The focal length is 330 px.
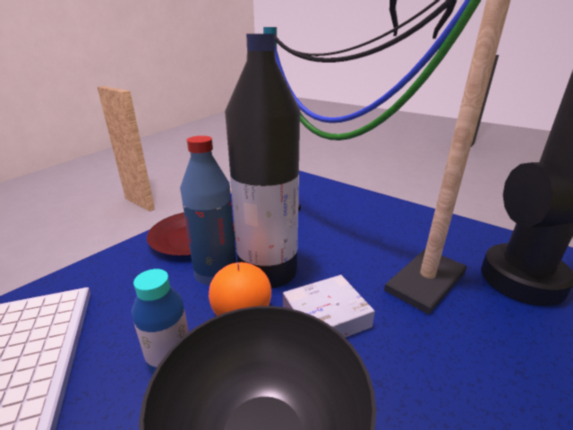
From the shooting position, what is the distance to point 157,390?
0.269 m

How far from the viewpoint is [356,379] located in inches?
11.17

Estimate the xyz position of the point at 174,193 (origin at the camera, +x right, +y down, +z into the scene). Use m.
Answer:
(-0.732, -0.143, 2.175)

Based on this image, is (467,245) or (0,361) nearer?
(0,361)

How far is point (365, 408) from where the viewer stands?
0.856 ft

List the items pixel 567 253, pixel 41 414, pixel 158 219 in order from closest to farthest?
pixel 41 414
pixel 567 253
pixel 158 219

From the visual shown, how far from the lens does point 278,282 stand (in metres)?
0.462

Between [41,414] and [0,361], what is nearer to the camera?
[41,414]

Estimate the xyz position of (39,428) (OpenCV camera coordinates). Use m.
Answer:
(-0.211, 0.183, 0.286)

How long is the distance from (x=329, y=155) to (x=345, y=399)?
104.96 inches

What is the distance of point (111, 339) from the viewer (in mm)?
386

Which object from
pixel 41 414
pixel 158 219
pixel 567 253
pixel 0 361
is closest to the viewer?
pixel 41 414

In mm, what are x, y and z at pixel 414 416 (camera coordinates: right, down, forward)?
(118, 186, 310)

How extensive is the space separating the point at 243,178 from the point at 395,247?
0.298m

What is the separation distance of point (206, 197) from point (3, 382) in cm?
26.6

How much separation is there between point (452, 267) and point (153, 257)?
0.452m

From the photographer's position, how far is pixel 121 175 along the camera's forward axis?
199.5 cm

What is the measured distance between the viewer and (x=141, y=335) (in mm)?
320

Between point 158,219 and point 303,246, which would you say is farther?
point 158,219

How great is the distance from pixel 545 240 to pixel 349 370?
12.15 inches

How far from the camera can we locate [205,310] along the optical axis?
0.427 metres

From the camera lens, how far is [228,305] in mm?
369

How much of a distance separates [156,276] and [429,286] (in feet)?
1.123
